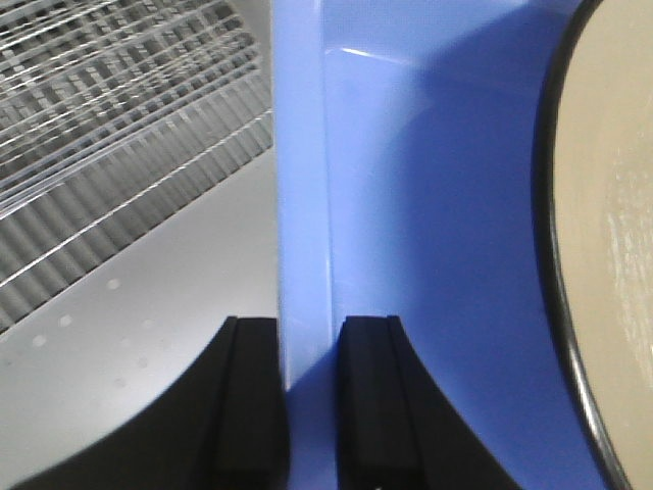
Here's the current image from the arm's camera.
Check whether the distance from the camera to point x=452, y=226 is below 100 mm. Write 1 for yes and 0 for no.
0
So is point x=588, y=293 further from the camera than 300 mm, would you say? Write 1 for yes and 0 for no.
0
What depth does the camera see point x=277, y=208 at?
roughly 115 mm
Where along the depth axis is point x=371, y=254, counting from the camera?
roughly 168 mm
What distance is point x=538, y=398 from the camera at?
roughly 164 mm
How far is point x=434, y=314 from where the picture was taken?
roughly 167 mm
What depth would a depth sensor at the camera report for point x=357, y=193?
roughly 175 mm
